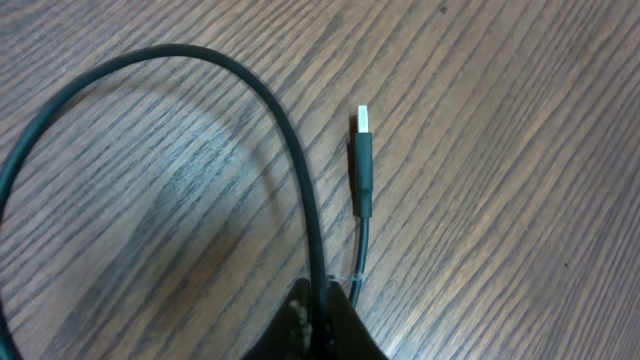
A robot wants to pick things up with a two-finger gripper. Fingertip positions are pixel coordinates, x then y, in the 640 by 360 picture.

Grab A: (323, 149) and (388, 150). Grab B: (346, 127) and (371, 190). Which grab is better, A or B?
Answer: A

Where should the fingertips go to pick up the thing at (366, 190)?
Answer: [[327, 164], [387, 163]]

